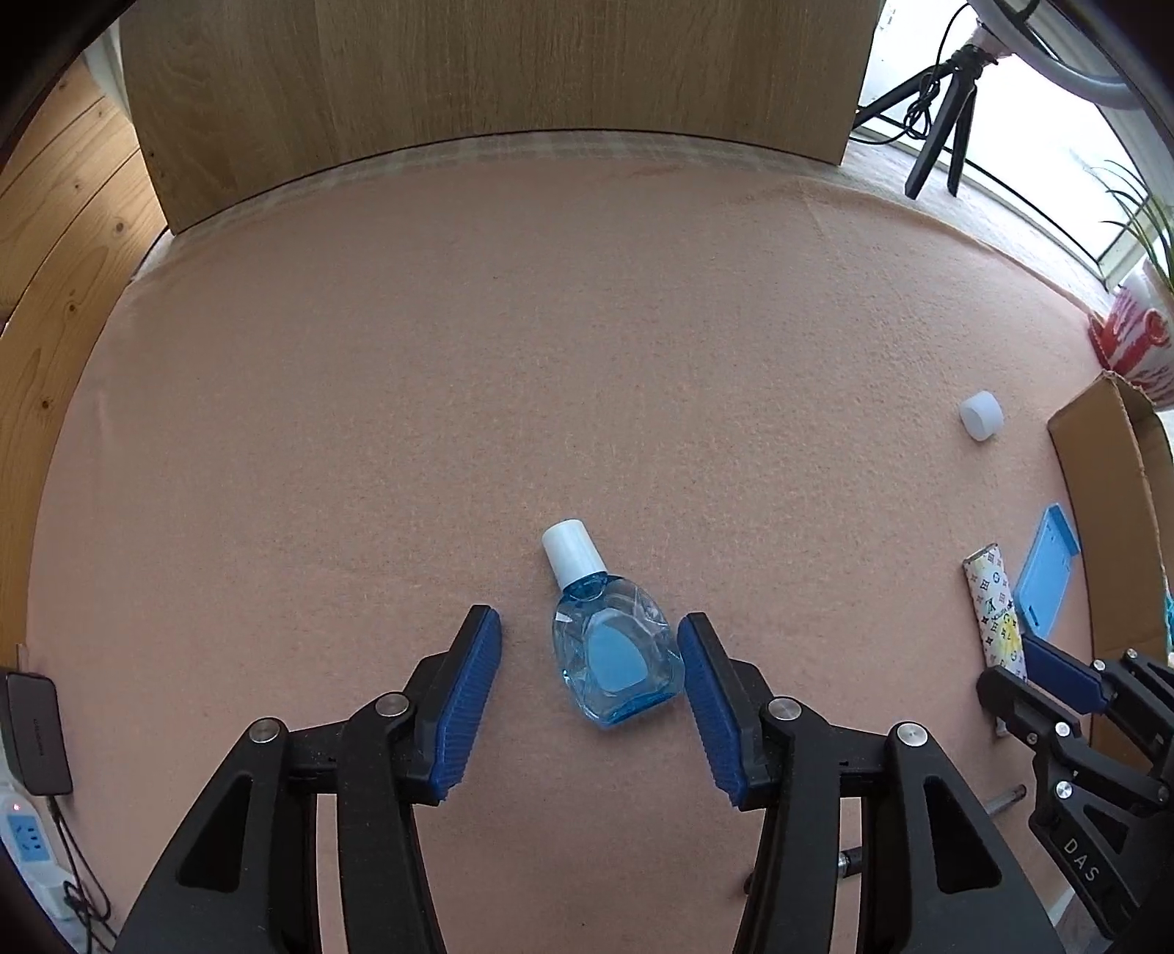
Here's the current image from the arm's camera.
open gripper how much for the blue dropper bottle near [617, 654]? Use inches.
~1.1 inches
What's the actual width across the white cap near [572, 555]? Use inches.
~0.5 inches
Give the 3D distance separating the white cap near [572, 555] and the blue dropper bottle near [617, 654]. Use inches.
~1.1 inches
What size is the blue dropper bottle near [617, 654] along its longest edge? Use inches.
~2.2 inches
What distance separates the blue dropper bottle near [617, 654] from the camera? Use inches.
~4.3 inches
